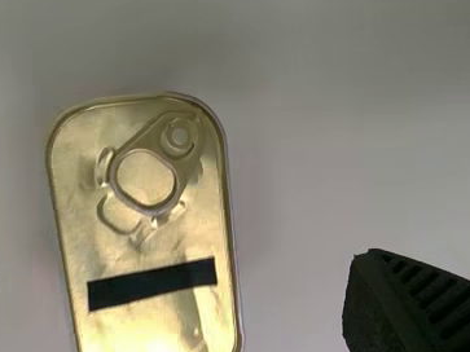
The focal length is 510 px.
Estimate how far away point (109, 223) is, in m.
0.140
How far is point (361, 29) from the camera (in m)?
0.200
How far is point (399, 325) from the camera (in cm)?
8.9
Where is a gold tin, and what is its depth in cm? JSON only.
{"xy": [136, 162], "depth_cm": 13.7}
